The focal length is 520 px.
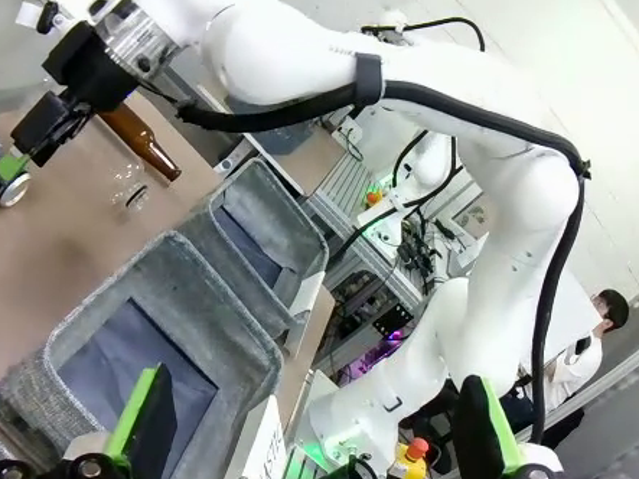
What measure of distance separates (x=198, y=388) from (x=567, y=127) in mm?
3263

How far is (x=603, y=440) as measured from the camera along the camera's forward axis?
3125 mm

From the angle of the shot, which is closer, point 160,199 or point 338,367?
point 160,199

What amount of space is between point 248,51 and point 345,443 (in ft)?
2.368

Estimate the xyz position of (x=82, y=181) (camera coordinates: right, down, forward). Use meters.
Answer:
(-0.339, -0.086, 0.697)

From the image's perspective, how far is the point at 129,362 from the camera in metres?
0.549

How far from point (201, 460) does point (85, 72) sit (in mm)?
426

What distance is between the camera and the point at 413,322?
204.4cm

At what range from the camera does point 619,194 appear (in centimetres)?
325.7

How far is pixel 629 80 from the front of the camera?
2.973 meters

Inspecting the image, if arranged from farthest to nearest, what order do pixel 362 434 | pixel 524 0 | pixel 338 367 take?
pixel 524 0 > pixel 338 367 > pixel 362 434

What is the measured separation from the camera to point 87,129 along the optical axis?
2.576ft

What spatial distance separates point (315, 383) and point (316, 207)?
0.964m

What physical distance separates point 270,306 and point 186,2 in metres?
0.414

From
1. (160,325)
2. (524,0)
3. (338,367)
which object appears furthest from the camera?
(524,0)

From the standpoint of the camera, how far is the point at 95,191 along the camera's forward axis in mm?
707

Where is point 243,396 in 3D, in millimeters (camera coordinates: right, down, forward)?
(-95, 197, 635)

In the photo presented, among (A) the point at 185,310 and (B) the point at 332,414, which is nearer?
(A) the point at 185,310

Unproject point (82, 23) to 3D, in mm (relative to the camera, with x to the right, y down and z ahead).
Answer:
(-235, -221, 461)

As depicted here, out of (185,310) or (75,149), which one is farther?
(75,149)

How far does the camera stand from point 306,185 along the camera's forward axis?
2.046 metres

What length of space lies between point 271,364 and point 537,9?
10.429ft

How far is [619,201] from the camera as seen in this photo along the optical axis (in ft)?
10.742
